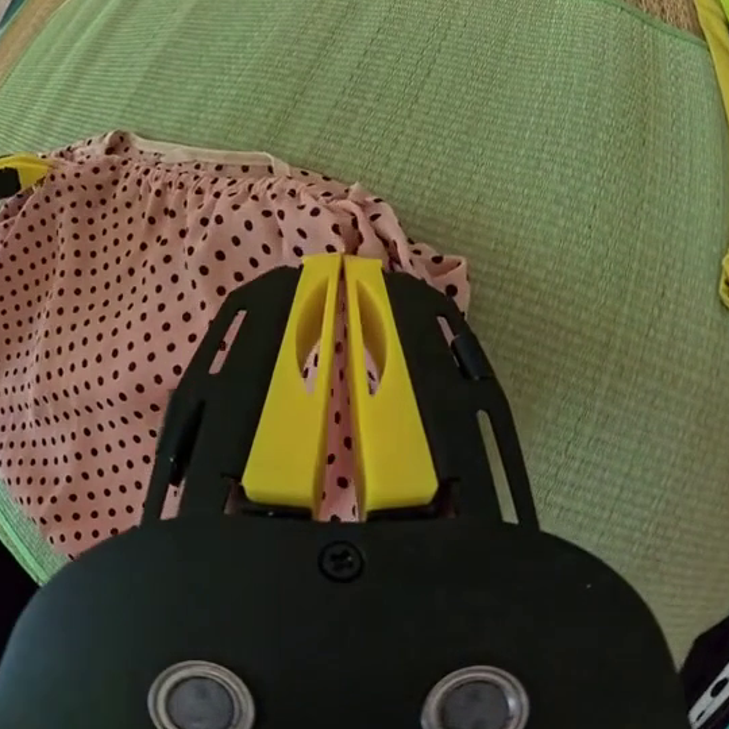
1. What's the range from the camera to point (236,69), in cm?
Approx. 26.0 cm.
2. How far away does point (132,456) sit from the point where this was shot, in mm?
Approx. 254 mm.
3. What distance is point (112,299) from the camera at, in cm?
Approx. 26.0 cm.
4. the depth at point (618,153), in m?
Approx. 0.201 m.
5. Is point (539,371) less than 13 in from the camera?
Yes.
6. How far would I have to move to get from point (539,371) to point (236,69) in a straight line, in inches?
Approx. 13.9 in.
